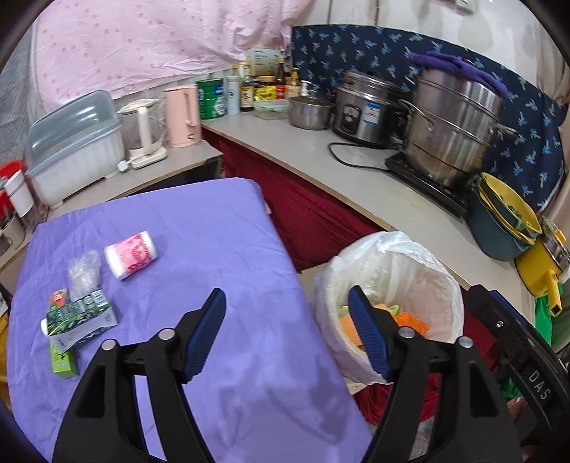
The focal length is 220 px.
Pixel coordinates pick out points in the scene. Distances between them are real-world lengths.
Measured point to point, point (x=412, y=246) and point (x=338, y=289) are 16.7 cm apart.
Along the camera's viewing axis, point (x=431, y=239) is 38.8 cm out.
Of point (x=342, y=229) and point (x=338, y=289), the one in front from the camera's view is point (x=338, y=289).
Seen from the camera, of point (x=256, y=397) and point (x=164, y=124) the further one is point (x=164, y=124).
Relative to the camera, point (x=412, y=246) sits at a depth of 36.4 cm.
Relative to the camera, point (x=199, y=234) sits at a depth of 39.1 cm.
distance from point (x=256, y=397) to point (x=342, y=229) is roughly 48.4 cm
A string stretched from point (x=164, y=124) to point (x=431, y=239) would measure 95.4 cm.
